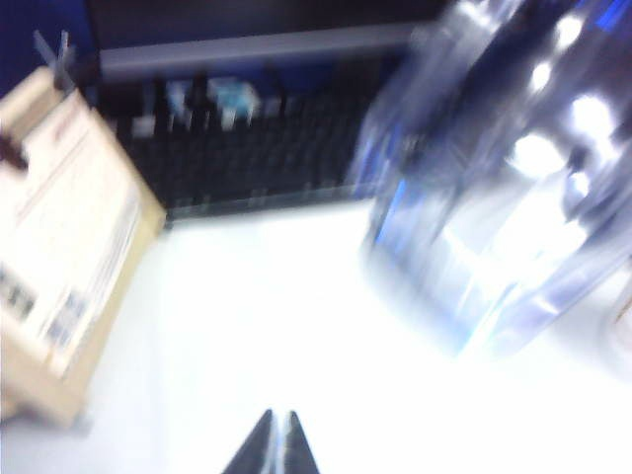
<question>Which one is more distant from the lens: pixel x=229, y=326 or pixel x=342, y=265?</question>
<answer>pixel x=342, y=265</answer>
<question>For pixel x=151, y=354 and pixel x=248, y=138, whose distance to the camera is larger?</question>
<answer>pixel x=248, y=138</answer>
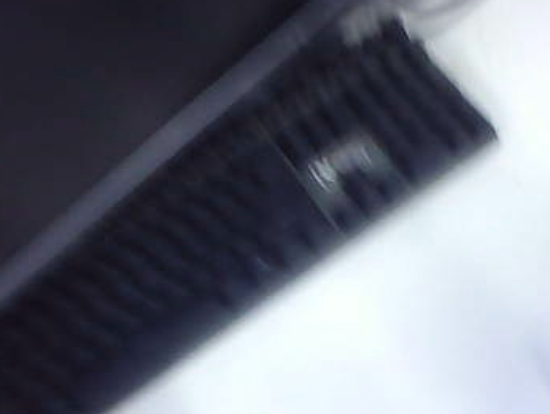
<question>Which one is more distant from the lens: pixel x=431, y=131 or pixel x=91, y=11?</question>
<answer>pixel x=431, y=131</answer>
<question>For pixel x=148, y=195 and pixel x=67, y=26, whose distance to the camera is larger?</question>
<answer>pixel x=148, y=195</answer>
